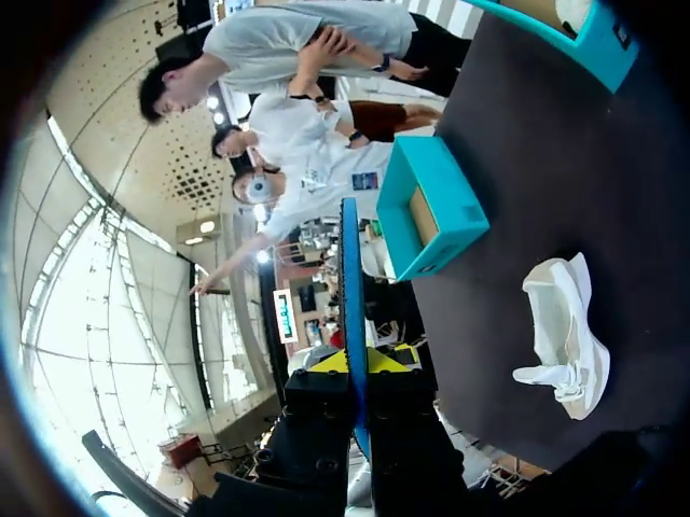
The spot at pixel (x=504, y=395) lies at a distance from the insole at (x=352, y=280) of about 619 millimetres.
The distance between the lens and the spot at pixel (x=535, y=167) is 285 millimetres.
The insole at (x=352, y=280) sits 99 millimetres from the camera.
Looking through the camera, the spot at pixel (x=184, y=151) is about 4533 millimetres away.
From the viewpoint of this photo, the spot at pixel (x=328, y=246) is 5327 millimetres away.
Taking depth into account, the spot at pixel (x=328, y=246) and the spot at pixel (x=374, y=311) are 3652 millimetres apart.
